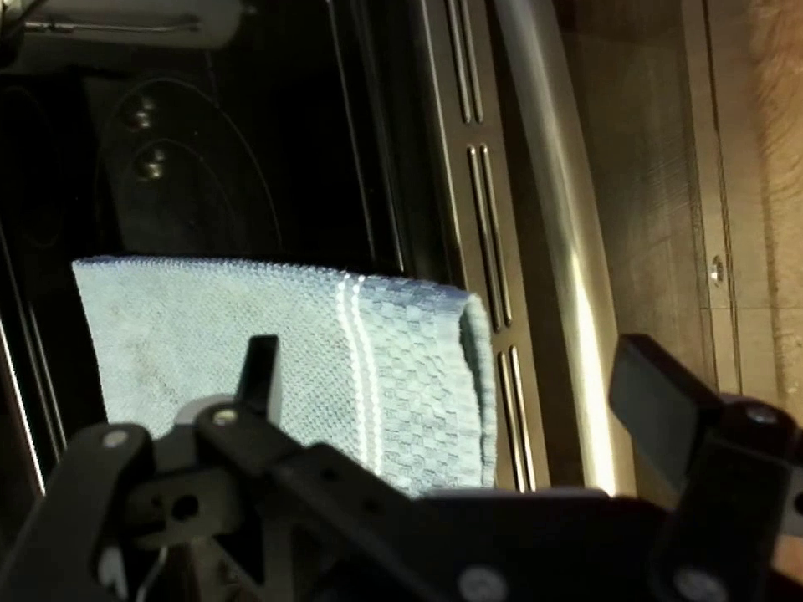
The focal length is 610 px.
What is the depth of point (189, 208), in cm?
41.3
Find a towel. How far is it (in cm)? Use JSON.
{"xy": [386, 349], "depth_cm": 29.8}
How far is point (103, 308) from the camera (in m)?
0.48
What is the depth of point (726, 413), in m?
0.12
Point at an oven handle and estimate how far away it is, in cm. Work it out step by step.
Position in the image: (530, 36)
Edge pixels: (549, 249), (601, 239)
Size in pixels = sqrt((601 - 549)**2 + (249 - 239)**2) = 53 px
Real size ~ 2.5 cm
Depth = focal length * real size / size in pixels = 610 * 2.5 / 53 = 28.8 cm
